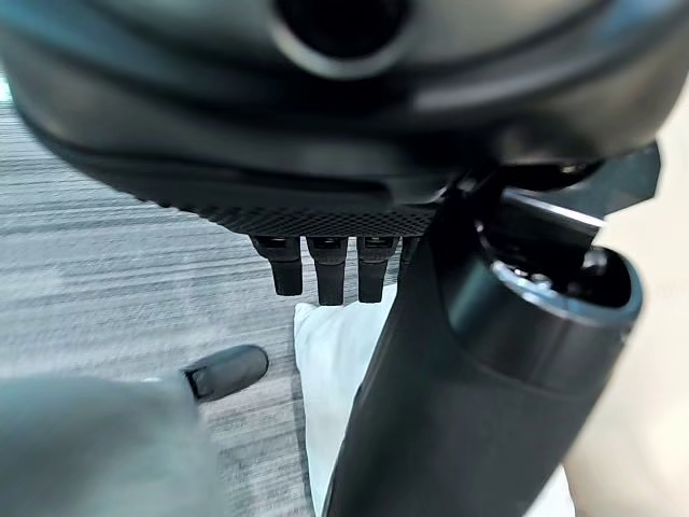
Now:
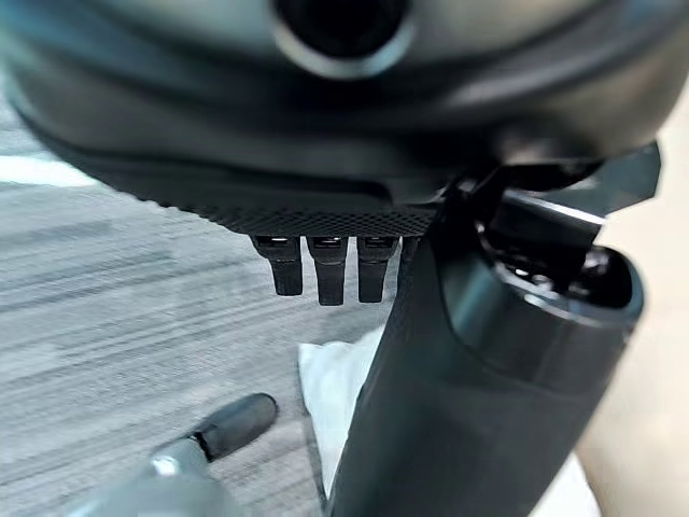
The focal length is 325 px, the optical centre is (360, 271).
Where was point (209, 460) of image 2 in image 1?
[197, 400]
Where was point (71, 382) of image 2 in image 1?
[72, 310]
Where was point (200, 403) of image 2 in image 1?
[194, 346]
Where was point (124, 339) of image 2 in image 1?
[127, 275]
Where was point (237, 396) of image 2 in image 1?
[231, 345]
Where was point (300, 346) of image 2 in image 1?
[298, 304]
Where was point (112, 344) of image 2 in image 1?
[115, 278]
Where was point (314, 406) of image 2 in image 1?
[304, 364]
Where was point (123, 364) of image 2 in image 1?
[123, 299]
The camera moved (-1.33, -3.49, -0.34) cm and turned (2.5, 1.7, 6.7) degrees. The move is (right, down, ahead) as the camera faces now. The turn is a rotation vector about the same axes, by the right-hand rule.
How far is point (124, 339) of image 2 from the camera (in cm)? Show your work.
Match in image 1: (127, 275)
Lens distortion: small
Corrected for the turn = (127, 275) rotated by (-2.5, -1.7, -6.7) degrees = (114, 318)
Shift in y = 318 − 339 = -21 px
Pixels from centre = 318 − 271 = 47 px
Depth = (focal length × move down − pixels from centre × move ahead) / shift = (325 × (-3.49) − 47 × (-0.34)) / (-21) = (-1134.25 − (-15.98)) / (-21) = -1118.27 / (-21) = 53.3 cm
